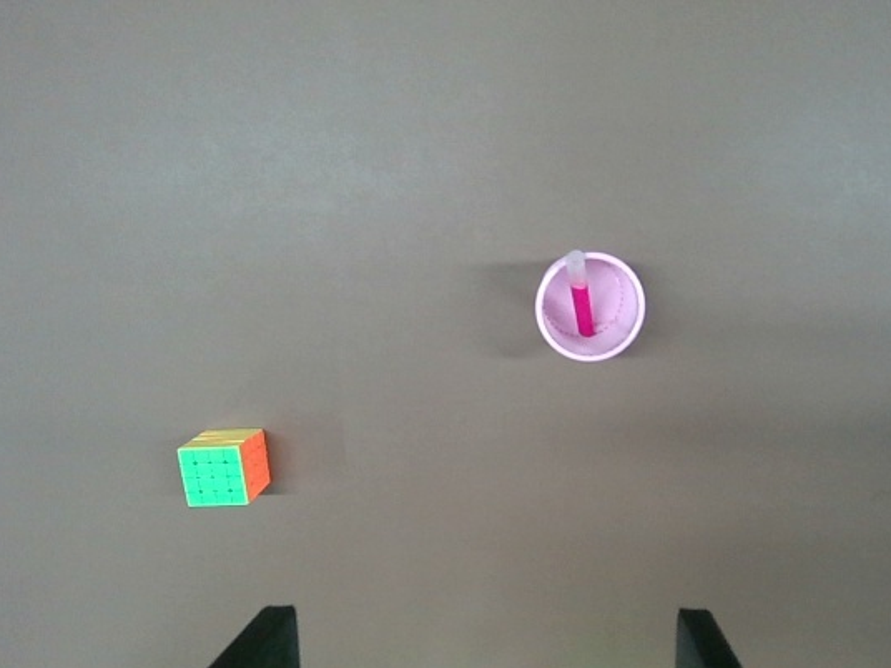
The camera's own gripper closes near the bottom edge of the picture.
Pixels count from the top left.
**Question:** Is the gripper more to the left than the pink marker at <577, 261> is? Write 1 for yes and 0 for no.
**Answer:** 1

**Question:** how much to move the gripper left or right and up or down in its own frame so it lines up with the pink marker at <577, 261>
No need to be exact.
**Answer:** 5 centimeters to the right, 15 centimeters up.

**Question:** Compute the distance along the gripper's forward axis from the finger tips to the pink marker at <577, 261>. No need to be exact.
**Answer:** About 41 centimeters.

